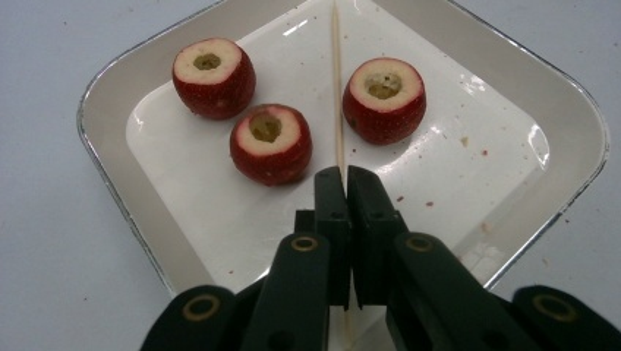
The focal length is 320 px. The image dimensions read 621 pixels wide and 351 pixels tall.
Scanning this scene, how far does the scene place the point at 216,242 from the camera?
0.111 meters

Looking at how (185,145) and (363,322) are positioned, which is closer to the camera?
(363,322)

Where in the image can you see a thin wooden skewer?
[337,88]

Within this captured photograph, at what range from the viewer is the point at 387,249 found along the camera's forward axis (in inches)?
2.85

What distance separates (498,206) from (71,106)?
18.3 centimetres

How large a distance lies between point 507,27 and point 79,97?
204mm

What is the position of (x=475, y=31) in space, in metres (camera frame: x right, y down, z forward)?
(0.068, -0.060, 0.130)

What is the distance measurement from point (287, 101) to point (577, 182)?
106mm

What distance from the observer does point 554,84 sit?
0.117 m

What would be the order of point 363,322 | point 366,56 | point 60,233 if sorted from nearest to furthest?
point 363,322 → point 60,233 → point 366,56

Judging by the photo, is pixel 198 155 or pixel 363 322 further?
pixel 198 155

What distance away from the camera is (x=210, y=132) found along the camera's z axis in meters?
0.130

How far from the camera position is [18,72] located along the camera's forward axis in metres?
0.152

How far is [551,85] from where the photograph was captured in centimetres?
11.8

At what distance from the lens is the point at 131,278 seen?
4.32 inches

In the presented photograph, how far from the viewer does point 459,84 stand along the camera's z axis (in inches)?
5.31

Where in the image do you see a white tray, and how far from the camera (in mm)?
[110, 168], 110 mm

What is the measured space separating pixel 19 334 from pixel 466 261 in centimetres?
14.9

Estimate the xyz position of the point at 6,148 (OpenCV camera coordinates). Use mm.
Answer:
(-129, -12, 134)
